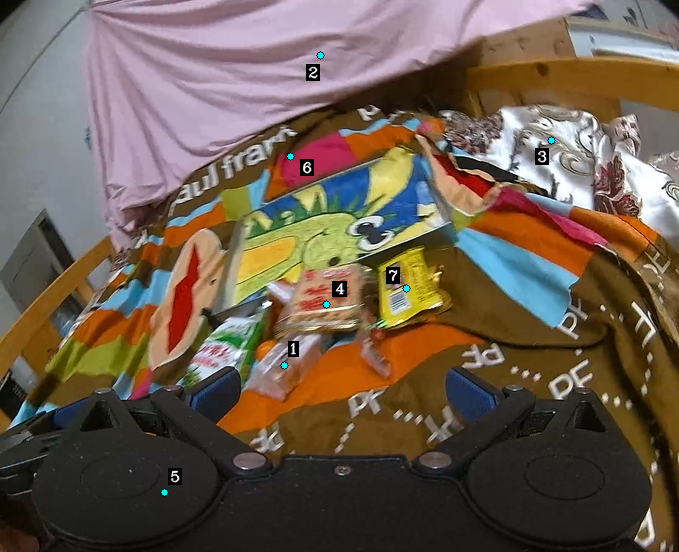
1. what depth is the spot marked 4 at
Approx. 29.3 cm.
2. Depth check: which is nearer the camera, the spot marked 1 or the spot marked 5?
The spot marked 5.
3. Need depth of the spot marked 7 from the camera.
Approx. 28.1 cm.
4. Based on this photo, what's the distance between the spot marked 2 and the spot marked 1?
Approx. 66.9 cm.
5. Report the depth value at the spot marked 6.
Approx. 60.2 cm.
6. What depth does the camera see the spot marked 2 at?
Approx. 56.7 cm.
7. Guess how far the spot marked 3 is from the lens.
Approx. 28.6 cm.
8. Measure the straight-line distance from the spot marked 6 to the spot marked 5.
Approx. 64.8 cm.
